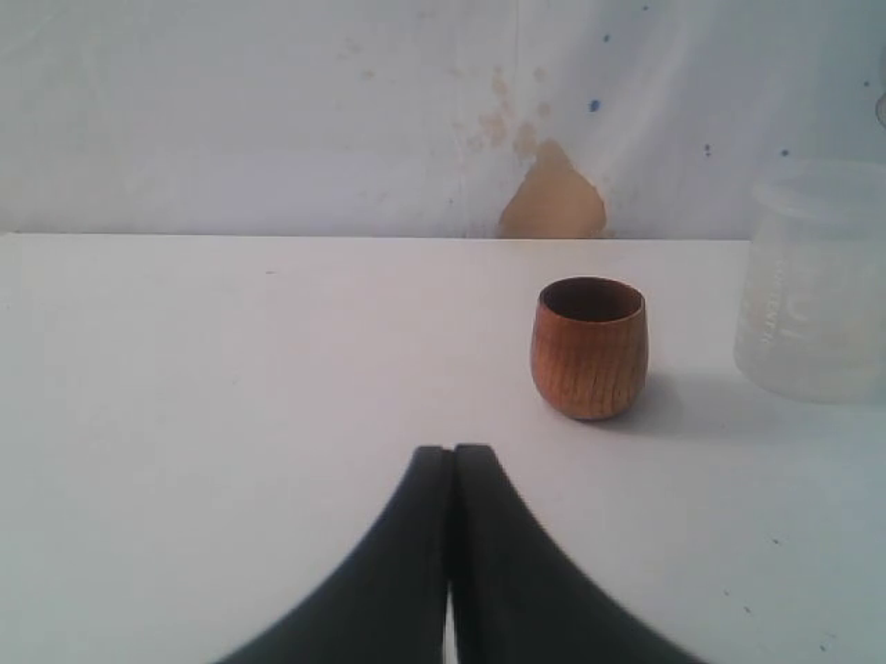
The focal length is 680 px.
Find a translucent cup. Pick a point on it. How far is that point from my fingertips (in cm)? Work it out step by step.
Where the fingertips would meet: pixel (450, 483), depth ≈ 12.0 cm
Translucent cup: pixel (817, 291), depth ≈ 43.5 cm
Forward = object depth − fingertip depth = 43.5 − 12.0 = 31.5 cm
Right of the fingertips ≈ 23.6 cm
Down from the fingertips ≈ -3.9 cm
Straight-line distance = √(forward² + right² + down²) = √(31.5² + 23.6² + (-3.9)²) = 39.6 cm
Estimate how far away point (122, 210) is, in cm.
77.2
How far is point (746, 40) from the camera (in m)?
0.621
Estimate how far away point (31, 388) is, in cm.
50.6
